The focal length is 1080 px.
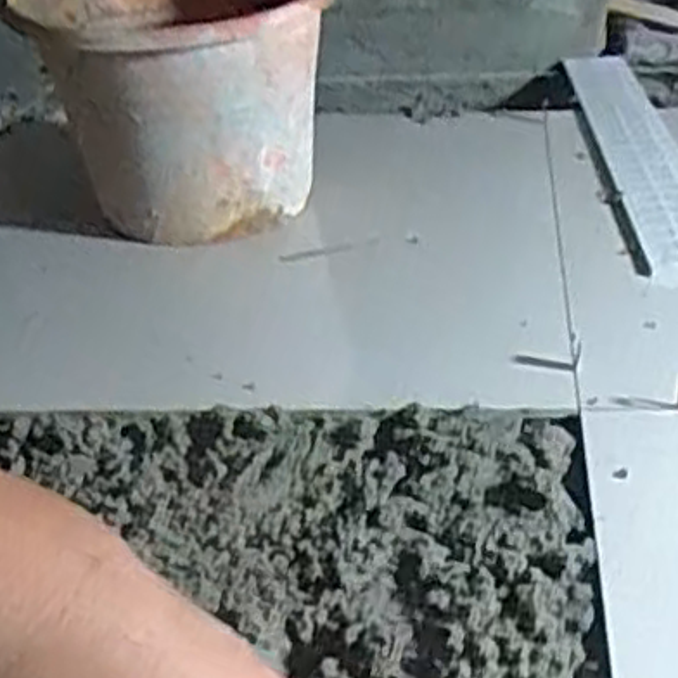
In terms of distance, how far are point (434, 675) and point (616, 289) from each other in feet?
1.573

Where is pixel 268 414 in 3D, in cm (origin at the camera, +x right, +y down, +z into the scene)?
(-4.3, 4.7, 67.5)

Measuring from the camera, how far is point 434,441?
0.641 m

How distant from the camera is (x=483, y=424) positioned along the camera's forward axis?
652 millimetres

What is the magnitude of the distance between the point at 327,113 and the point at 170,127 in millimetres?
508

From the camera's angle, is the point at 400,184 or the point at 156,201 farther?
the point at 400,184

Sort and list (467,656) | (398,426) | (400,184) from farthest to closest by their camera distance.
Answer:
(400,184), (398,426), (467,656)

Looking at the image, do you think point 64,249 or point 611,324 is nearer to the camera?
point 611,324

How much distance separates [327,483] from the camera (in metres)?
0.627

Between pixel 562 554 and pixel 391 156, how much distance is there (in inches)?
30.34

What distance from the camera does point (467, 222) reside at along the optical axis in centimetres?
117.0

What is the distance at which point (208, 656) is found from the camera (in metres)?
0.233

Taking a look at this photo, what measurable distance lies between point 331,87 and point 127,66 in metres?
0.535

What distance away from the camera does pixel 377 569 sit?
1.833ft

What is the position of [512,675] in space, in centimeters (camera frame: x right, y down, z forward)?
(7.7, 14.9, 46.9)

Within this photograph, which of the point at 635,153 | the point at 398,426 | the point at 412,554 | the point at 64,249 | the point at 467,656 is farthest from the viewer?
the point at 64,249

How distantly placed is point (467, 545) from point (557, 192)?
1.752 feet

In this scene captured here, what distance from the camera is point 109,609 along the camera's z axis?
21.9 cm

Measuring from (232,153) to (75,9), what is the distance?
0.679ft

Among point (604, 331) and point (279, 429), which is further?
point (604, 331)

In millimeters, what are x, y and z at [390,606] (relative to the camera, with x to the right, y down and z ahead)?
(25, 131, 525)

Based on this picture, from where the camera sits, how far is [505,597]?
0.515 m

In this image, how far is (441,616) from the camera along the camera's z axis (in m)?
0.504
